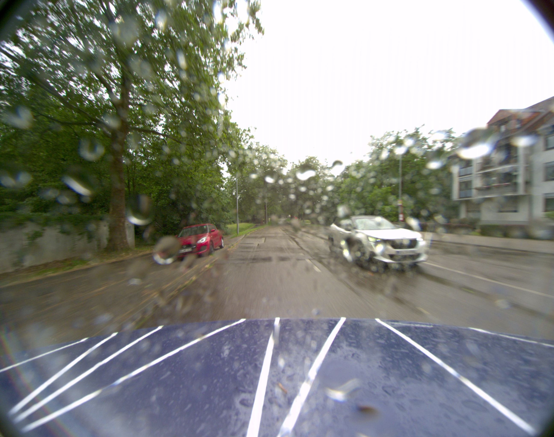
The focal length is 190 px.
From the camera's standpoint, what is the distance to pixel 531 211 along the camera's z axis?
59.4 ft

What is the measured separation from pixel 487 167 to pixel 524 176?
3107 mm

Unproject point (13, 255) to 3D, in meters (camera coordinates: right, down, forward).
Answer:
(-9.80, 1.28, 7.19)

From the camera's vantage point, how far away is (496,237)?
43.0 feet

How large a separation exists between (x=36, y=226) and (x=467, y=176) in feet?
118

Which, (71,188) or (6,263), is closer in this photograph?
(6,263)

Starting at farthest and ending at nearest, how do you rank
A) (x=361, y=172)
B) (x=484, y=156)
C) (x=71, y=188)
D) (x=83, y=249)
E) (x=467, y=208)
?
(x=361, y=172) > (x=467, y=208) > (x=484, y=156) > (x=71, y=188) > (x=83, y=249)

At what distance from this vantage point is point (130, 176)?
16.2m

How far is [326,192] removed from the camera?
48737 mm

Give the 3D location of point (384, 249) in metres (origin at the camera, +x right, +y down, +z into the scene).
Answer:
(2.90, 0.79, 5.31)

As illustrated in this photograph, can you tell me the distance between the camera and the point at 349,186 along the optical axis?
104ft

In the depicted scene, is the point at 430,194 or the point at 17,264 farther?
the point at 430,194

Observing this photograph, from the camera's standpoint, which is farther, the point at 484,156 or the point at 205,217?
the point at 484,156

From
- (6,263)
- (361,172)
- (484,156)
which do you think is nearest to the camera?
(6,263)

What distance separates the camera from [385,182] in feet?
107

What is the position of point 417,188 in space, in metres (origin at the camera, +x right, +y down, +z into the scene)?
(21.73, -5.01, 30.24)

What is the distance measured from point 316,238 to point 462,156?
23.7 meters

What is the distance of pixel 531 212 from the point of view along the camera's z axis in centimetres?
1809

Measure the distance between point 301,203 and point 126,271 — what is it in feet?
212

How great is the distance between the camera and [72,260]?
30.2 ft

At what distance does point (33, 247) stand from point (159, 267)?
5.13 metres

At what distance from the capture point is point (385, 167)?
92.6 feet

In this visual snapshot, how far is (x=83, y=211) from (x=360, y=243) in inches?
818
